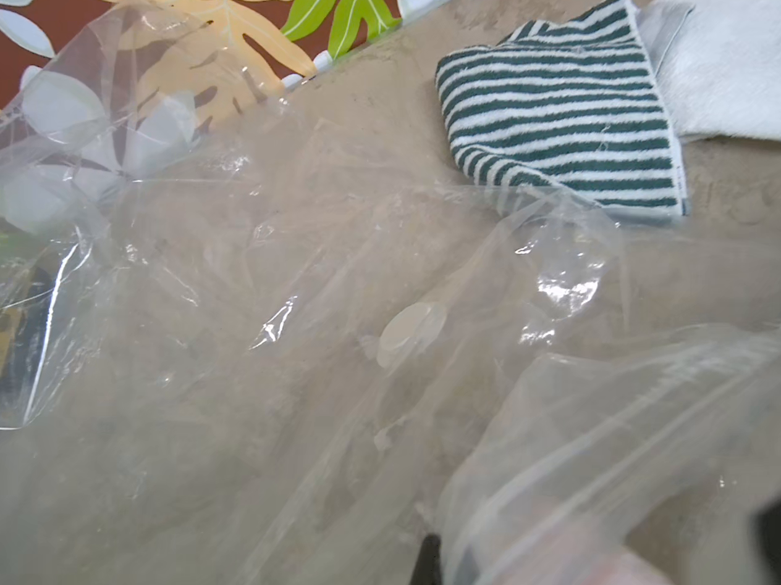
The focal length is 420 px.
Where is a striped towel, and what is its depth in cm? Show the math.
Pixel: (549, 102)
Endpoints: (457, 165), (660, 101)
Size in pixels = √((660 − 457)² + (165 − 101)²) = 213 px
Physical size ≈ 18.3 cm
Distance from the camera = focal length × physical size / size in pixels = 420 × 18.3 / 213 = 36.1 cm
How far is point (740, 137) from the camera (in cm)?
38.1
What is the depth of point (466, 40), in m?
0.49
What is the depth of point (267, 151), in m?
0.45
